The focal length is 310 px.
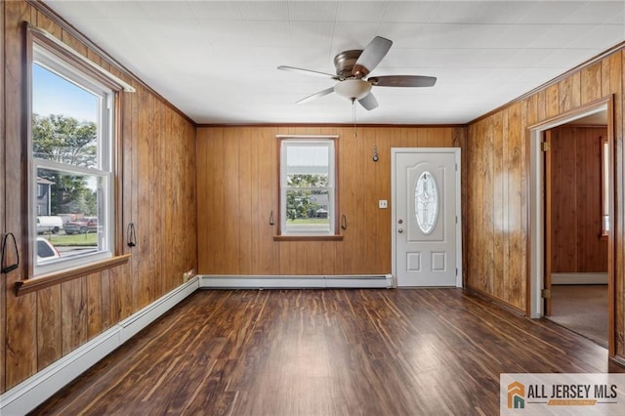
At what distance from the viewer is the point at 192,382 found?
2.19 metres

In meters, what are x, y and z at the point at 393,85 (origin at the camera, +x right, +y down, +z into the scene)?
(0.68, -1.04, 2.62)

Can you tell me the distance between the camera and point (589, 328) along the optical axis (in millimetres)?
3115

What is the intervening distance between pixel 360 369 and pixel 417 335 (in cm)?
90

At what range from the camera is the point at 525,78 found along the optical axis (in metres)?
3.06

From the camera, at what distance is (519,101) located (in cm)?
361

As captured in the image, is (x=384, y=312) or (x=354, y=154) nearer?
(x=384, y=312)

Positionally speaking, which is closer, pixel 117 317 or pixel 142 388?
pixel 142 388

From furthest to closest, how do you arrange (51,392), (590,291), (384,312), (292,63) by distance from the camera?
(590,291), (384,312), (292,63), (51,392)

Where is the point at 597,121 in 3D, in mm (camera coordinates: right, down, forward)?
(4400, -1336, 4797)

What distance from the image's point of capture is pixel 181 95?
352 cm

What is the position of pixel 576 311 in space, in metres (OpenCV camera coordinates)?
(3.12, 1.22, 3.66)

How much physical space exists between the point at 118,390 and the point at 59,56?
231 cm

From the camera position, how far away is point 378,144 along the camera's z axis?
4.79 m

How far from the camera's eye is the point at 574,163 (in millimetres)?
4996

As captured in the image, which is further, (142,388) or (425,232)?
(425,232)

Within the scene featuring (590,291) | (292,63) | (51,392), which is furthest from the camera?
(590,291)

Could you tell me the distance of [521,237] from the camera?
3555 mm

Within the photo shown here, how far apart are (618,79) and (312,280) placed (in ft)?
12.9

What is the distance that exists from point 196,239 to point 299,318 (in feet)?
7.32

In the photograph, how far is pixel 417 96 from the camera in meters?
3.50

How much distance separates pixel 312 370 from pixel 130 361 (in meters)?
1.47

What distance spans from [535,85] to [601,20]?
120 centimetres
